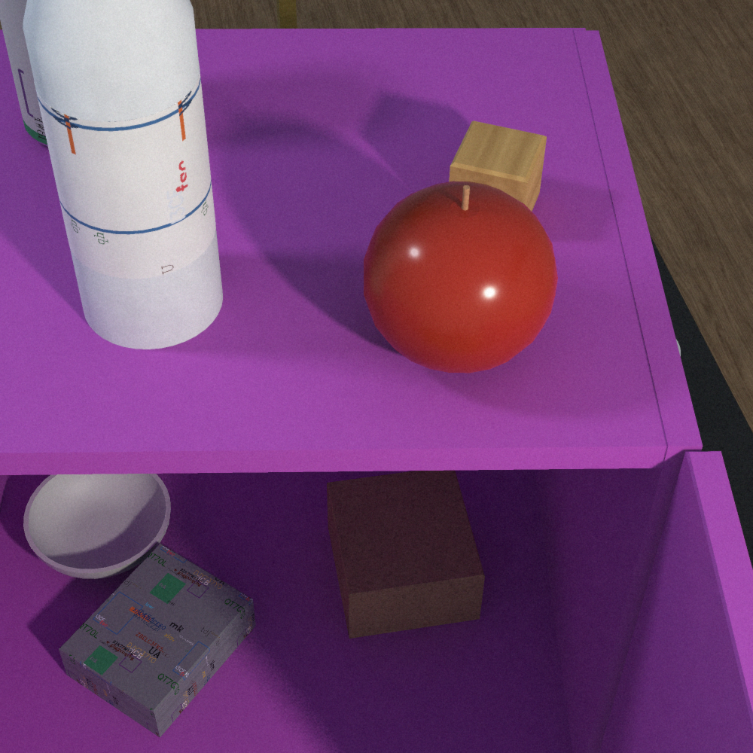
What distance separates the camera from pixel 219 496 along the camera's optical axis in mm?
857

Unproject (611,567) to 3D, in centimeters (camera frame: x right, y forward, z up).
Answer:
(11.2, 62.3, -9.1)

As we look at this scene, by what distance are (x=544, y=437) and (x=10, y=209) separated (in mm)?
272

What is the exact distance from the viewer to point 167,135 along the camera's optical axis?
47.3cm

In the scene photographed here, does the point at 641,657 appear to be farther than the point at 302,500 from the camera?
No

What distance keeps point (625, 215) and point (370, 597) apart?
27.9 cm

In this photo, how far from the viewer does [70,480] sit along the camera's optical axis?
2.763 ft

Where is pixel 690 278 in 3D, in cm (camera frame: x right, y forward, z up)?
(64.0, 265.7, 20.0)

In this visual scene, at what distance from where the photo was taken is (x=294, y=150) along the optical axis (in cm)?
63.7

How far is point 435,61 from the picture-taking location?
0.690 m

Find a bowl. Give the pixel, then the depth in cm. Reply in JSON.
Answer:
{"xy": [96, 522], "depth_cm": 83.6}

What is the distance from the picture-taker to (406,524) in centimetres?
78.4

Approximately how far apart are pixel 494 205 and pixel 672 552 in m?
0.160

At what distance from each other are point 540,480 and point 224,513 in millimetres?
206

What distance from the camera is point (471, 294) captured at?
0.486m

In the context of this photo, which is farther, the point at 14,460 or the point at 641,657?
the point at 641,657

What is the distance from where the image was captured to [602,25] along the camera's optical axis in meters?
3.296
